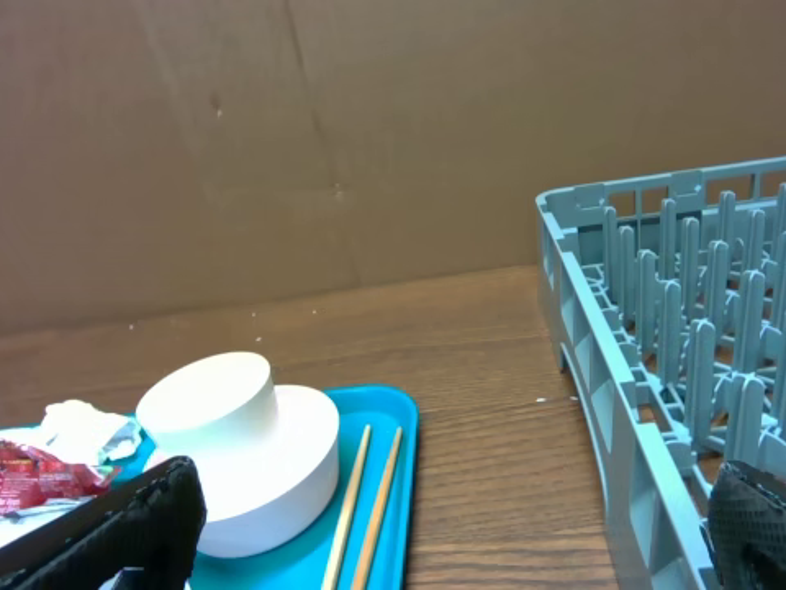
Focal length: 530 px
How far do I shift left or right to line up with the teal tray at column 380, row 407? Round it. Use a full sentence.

Measured sideways from the fingers, the position of the teal tray is 0.06 m left.

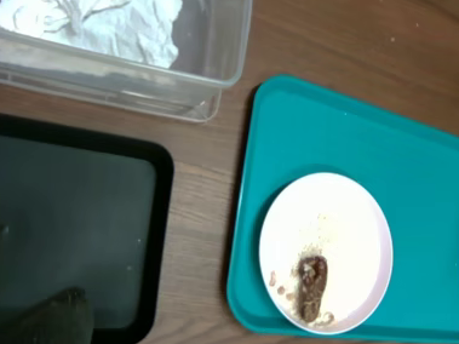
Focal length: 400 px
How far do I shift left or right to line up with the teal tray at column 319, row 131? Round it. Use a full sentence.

Measured sideways from the fingers, the position of the teal tray at column 319, row 131 is 0.05 m right.

